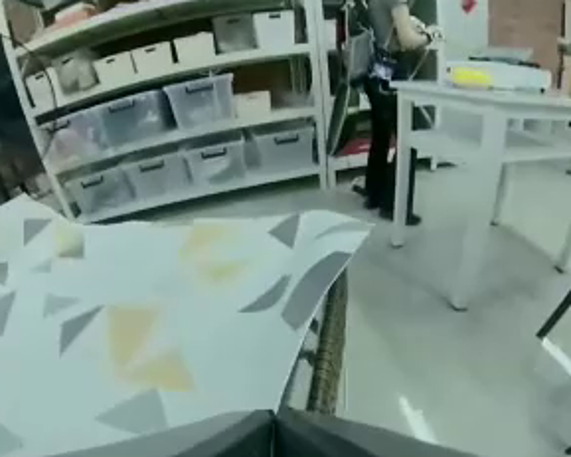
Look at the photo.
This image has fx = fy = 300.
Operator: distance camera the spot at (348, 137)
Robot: 5.7 ft
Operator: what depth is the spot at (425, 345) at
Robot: 3.2 ft
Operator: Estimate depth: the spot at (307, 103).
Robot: 7.3 ft
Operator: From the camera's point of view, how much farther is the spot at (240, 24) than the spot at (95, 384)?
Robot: 5.1 ft
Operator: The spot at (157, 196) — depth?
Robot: 7.0 ft
